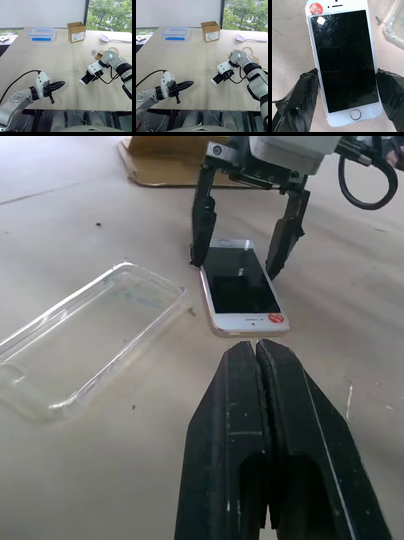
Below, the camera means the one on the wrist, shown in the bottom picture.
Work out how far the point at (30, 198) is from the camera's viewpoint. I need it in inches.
11.4
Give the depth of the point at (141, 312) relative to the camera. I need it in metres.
0.211
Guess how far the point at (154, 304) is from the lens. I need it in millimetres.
218
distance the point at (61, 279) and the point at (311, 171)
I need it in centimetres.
16.7
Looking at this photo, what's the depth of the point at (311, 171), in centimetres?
18.3
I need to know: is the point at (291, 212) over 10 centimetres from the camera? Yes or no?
Yes.
